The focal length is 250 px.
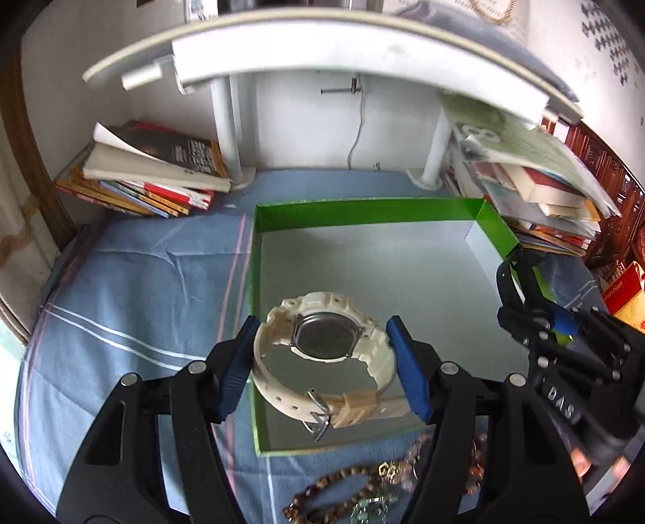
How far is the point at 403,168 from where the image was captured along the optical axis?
471 mm

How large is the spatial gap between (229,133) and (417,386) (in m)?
0.38

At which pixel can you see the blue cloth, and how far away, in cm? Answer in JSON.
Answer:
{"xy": [133, 290], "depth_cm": 23.4}

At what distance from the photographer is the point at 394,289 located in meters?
0.26

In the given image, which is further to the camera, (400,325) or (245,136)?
(245,136)

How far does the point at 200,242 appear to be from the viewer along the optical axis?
0.940 ft

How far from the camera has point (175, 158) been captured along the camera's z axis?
0.29m

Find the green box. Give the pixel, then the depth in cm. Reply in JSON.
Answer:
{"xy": [362, 214], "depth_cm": 24.9}

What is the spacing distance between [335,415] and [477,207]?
0.29 metres

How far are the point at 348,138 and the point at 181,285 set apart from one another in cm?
36.3

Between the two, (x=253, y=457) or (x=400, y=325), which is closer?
(x=400, y=325)

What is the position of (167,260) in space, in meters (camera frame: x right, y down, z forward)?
(-0.196, 0.005, 0.269)

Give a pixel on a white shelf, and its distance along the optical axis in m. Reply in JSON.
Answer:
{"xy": [323, 53], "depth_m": 0.095}

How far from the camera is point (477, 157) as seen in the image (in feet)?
0.60

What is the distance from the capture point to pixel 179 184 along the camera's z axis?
0.916 feet

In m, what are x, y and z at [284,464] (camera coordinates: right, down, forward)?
(-0.030, 0.163, 0.141)

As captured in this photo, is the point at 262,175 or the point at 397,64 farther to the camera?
the point at 262,175

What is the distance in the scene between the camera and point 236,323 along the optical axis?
0.731ft

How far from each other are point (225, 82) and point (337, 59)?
0.25 metres

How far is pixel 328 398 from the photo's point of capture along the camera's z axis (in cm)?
8.1

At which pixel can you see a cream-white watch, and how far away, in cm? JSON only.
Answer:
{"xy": [323, 343], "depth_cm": 10.8}
